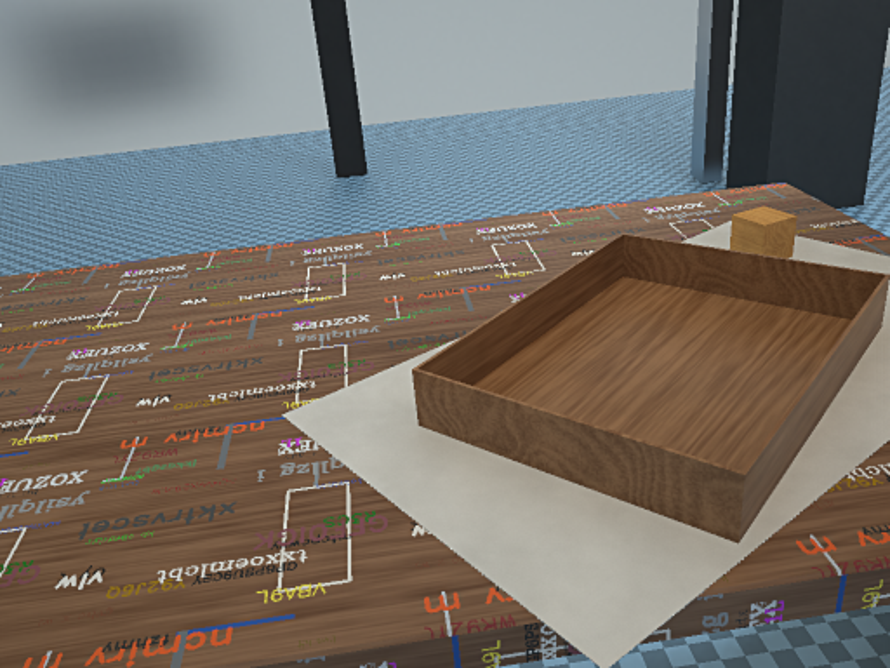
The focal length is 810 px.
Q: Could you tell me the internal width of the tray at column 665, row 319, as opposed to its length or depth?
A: about 21.6 cm
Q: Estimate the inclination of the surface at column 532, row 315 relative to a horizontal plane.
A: about 90 deg
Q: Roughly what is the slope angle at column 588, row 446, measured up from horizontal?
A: about 90 deg
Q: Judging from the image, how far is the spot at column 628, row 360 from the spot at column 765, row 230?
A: about 23.2 cm
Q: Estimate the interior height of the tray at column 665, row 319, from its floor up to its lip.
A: about 4.1 cm
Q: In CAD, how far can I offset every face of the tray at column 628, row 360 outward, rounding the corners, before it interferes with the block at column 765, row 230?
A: about 8.1 cm
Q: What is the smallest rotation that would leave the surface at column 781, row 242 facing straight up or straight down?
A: about 90 deg
